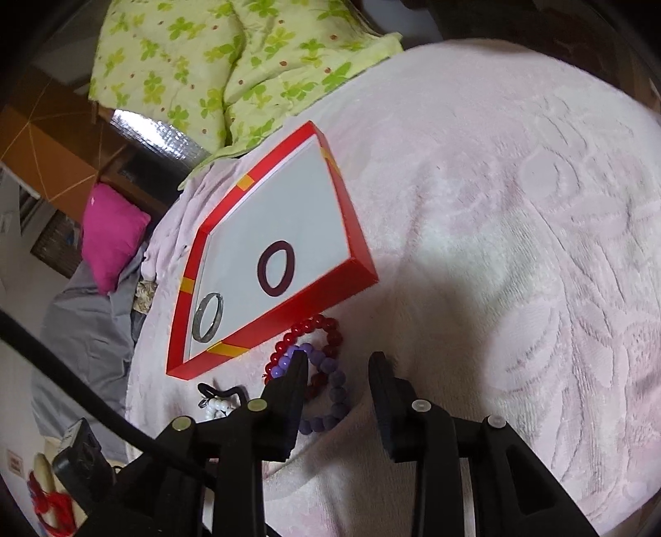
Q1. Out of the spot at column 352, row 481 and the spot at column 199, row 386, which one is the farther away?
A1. the spot at column 199, row 386

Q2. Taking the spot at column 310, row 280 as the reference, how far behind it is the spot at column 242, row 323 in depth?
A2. ~1.3 inches

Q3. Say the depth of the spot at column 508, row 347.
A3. ~3.7 inches

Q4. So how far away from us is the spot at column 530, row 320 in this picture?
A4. ~3.6 inches

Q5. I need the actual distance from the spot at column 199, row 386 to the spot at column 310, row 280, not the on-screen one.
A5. ~5.8 inches

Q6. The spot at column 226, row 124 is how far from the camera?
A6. ~27.2 inches

